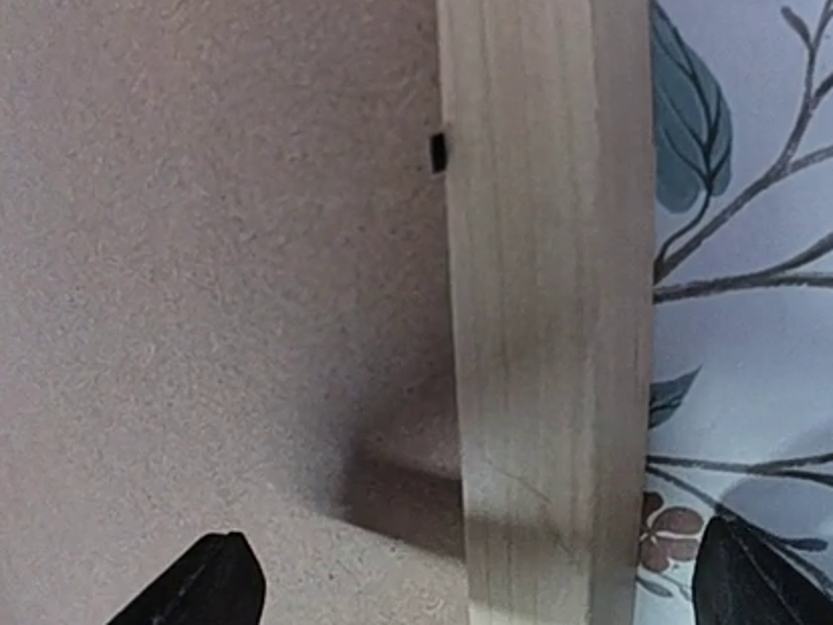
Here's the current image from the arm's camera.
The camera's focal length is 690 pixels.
How much space is there between your fingertips and the brown backing board at <144, 99>?
(A) 1 centimeter (B) 11 centimeters (C) 2 centimeters (D) 5 centimeters
Answer:
B
How far ahead of the fingertips, in the direction they point, is the small dark notch at <440, 140>?
(A) 3 centimeters (B) 6 centimeters (C) 1 centimeter (D) 2 centimeters
Answer:
A
For the small dark notch at <440, 140>, give the up-or-down offset from the gripper's boresight in the wrist image.
(A) 6 centimeters up (B) 6 centimeters down
Answer:
A
